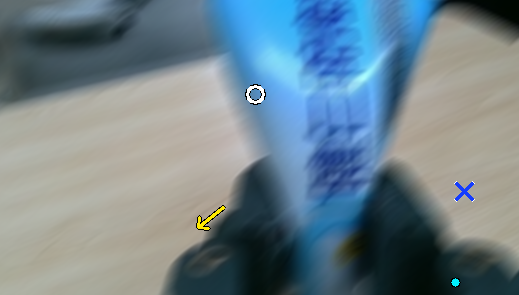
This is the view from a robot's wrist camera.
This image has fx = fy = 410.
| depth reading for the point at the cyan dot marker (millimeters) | 63 |
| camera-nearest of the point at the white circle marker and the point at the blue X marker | point at the white circle marker |
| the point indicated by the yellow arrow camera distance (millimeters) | 269 |
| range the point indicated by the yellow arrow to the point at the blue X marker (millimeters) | 187 |
